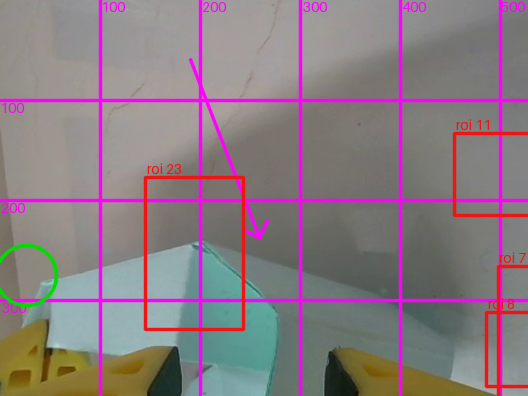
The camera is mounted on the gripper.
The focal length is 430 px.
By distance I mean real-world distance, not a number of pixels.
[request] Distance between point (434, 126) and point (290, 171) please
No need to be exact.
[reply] 8 centimetres
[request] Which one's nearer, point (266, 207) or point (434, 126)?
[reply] point (434, 126)
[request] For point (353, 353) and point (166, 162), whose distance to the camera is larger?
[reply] point (166, 162)
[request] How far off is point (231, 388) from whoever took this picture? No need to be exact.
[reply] 28 centimetres
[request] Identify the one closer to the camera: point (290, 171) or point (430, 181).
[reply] point (430, 181)
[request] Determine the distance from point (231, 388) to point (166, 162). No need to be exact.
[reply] 17 centimetres
